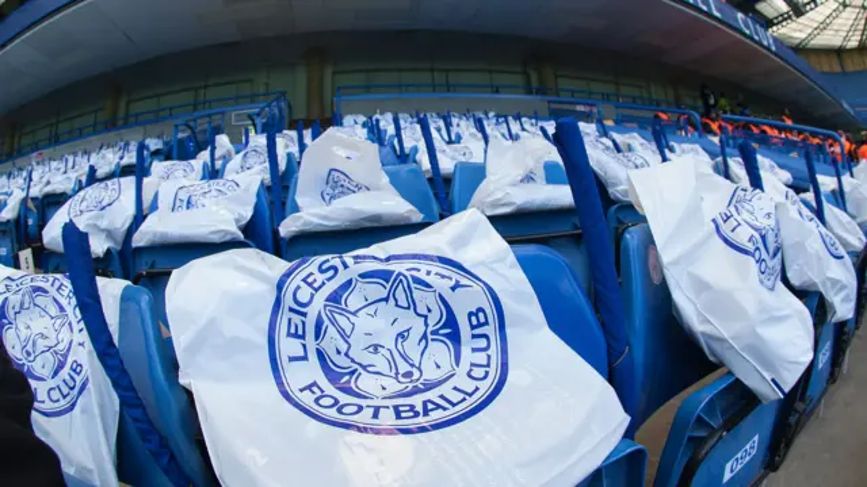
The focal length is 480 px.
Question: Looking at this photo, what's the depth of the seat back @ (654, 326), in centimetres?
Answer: 89.2 centimetres

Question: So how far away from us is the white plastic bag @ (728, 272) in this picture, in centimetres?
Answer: 85.0 centimetres

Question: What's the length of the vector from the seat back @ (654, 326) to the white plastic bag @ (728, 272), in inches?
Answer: 6.1 inches

